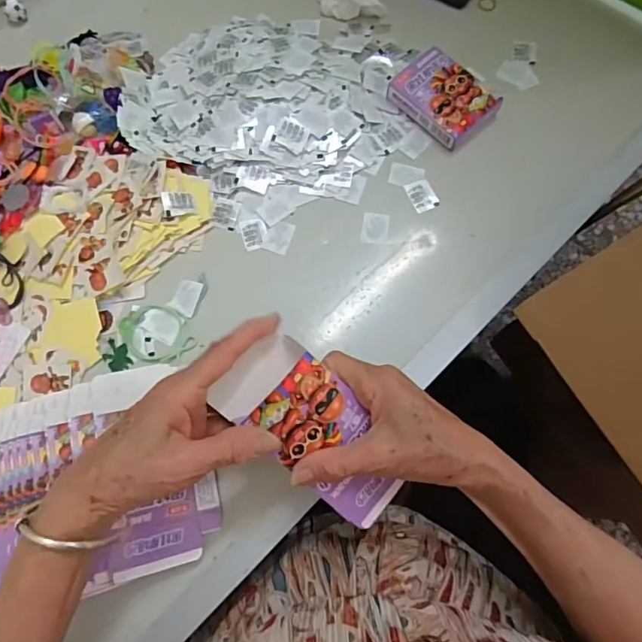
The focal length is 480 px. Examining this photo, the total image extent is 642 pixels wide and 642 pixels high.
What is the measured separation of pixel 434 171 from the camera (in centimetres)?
52.0

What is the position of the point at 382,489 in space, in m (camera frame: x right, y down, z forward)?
(0.042, 0.116, 0.335)

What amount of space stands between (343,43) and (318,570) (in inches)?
19.52

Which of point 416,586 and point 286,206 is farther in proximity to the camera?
point 286,206

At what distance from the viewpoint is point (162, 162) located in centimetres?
44.3

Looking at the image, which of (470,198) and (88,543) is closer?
(88,543)

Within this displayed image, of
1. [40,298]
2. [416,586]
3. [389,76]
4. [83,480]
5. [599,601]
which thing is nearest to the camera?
[83,480]

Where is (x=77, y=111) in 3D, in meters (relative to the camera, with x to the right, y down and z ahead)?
(-0.246, -0.211, 0.478)

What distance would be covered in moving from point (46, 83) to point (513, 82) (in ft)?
1.591

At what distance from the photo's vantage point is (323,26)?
1.706 feet

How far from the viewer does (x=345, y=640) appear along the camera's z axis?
277 mm

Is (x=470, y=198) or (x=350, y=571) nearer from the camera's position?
(x=350, y=571)

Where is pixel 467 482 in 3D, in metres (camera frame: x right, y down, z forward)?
(0.091, 0.100, 0.305)

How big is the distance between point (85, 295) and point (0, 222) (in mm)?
111

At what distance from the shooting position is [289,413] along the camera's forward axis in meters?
0.309

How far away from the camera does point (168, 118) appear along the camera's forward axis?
1.529 feet

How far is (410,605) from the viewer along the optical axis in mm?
317

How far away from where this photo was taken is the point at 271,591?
1.289 ft

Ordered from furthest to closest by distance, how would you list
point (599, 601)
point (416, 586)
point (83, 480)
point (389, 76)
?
point (389, 76) → point (416, 586) → point (599, 601) → point (83, 480)

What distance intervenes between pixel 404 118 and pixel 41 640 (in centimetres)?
49.5

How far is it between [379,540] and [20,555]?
26.5 centimetres

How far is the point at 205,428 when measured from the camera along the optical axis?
1.065 feet

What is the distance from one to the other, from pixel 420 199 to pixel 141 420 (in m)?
0.321
